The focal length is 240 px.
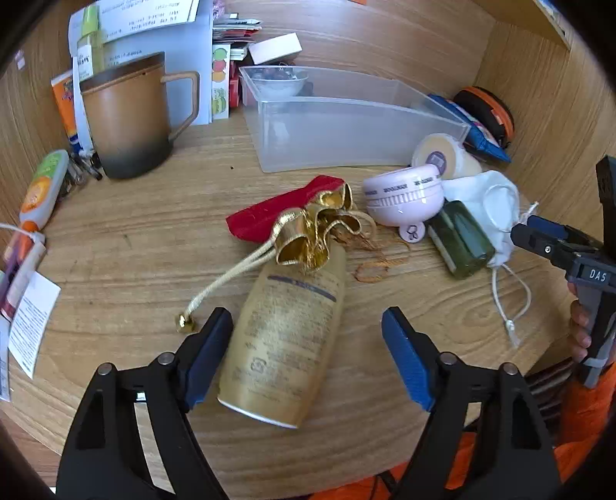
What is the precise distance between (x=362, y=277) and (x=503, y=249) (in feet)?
0.464

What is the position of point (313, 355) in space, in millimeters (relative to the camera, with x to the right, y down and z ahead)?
(2, 46, 95)

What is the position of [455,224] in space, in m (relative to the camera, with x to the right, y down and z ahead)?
(0.113, -0.019, 0.155)

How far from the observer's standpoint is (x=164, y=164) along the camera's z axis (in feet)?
0.655

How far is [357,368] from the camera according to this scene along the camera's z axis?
0.378 feet

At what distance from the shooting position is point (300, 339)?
0.095 meters

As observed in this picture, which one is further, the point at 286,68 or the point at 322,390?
the point at 286,68

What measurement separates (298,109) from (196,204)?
109 mm

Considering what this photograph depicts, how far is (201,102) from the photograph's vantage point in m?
0.240

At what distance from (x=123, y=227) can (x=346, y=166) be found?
0.715 ft

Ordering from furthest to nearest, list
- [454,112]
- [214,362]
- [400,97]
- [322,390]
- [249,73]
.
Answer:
[454,112] → [400,97] → [249,73] → [322,390] → [214,362]

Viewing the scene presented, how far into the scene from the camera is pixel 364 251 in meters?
0.166

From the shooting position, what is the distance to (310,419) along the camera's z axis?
0.096 meters

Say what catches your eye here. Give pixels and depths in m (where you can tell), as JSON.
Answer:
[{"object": "gold tube", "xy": [286, 338], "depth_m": 0.094}, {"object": "brown mug", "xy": [126, 123], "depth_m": 0.136}, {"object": "pink round case", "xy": [402, 198], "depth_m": 0.149}, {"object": "green bottle", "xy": [459, 240], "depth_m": 0.149}, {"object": "clear plastic bin", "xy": [347, 131]}, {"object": "cream jar", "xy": [443, 153], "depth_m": 0.194}]

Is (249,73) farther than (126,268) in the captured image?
Yes

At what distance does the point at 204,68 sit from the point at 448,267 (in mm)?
340

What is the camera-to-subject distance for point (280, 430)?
8.9cm

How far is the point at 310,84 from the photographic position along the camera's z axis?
0.907ft
